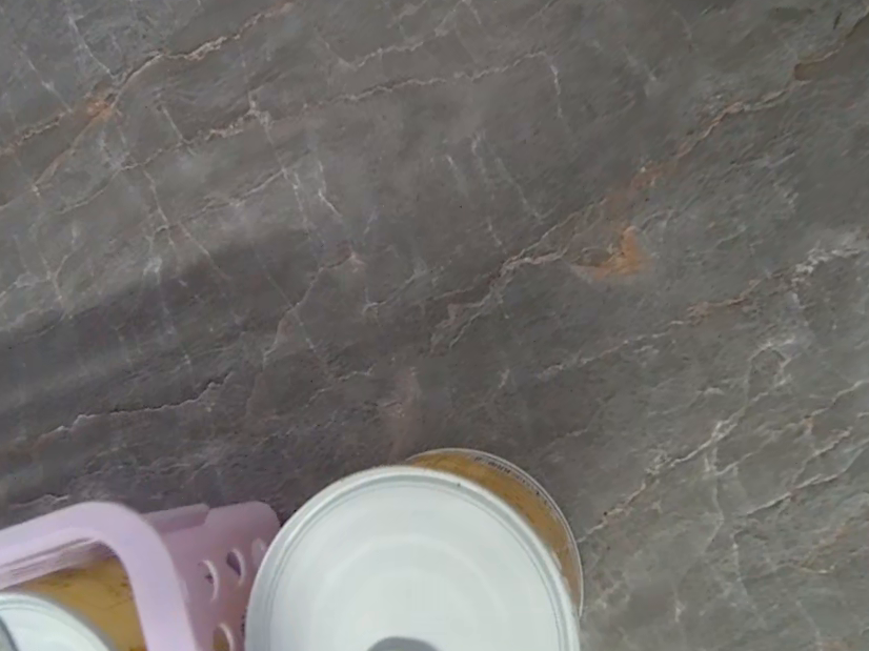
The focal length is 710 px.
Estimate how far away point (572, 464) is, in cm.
20.8
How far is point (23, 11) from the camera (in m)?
0.248
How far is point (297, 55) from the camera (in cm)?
22.8
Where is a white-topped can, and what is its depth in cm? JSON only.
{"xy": [415, 599], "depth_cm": 15.4}
